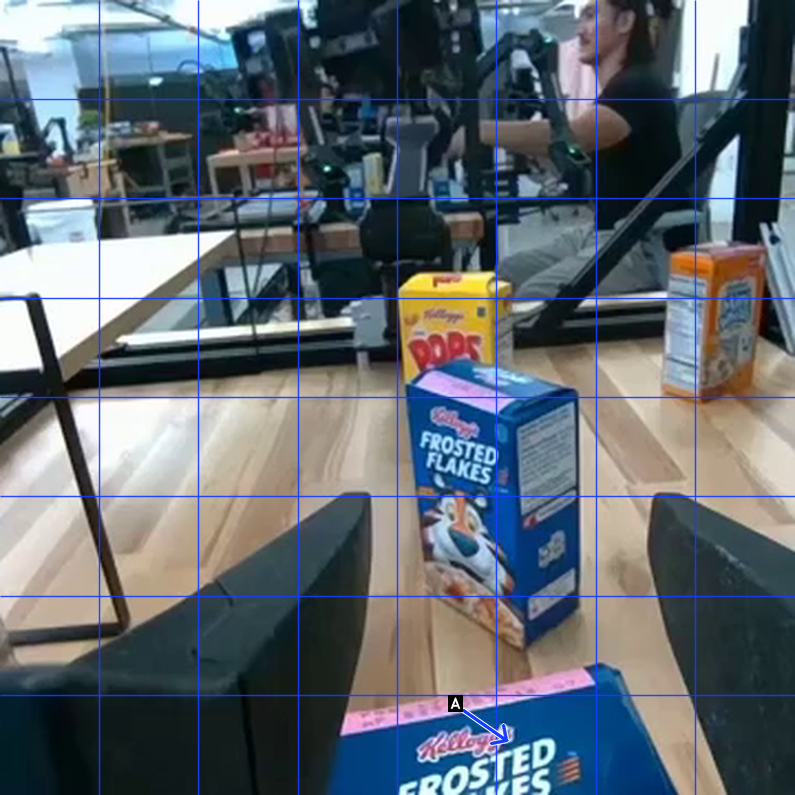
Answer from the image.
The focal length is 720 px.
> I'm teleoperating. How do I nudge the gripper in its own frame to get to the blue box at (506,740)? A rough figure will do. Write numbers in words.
left: zero centimetres, down: five centimetres, forward: one centimetre
